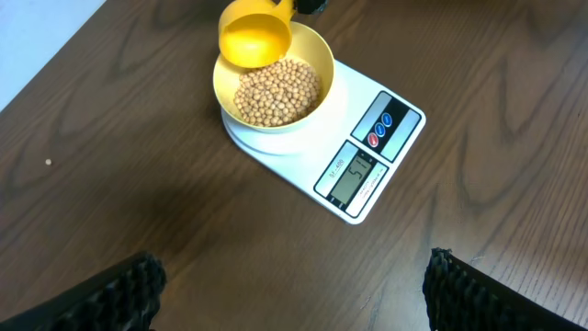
How much left-right adjustment before the fingers are lined up with the pale yellow bowl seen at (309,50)? Right by 13 millimetres.
How much left-right adjustment before the fingers are lined up with the scoop seen at (254,23)? Left by 37 millimetres.
How much left-right adjustment before the fingers are lined up with the white scale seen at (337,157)? Right by 44 millimetres.
What is the vertical displacement of the scoop seen at (254,23) from the gripper axis in the gripper's own frame? Up by 70 millimetres.
How far ahead of your fingertips is the pale yellow bowl, counting only the way the gripper faces? 266 millimetres.
How far does the hand have to reach forward to get level with the white scale? 220 millimetres.
